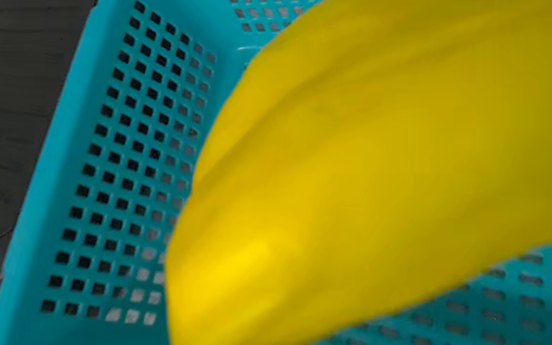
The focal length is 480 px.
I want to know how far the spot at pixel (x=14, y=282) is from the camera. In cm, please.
22.3
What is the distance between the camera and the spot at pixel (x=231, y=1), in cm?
29.0
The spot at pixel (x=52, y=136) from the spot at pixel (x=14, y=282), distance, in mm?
65
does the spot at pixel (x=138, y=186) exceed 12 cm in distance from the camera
Yep.
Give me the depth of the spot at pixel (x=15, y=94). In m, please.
0.296
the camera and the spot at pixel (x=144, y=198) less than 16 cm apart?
Nope.
